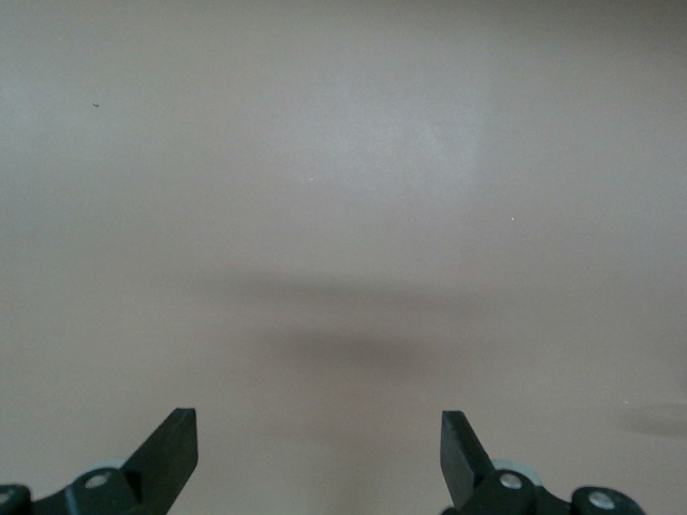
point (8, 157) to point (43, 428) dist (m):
0.414
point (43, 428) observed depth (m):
0.646
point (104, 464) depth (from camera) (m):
0.650
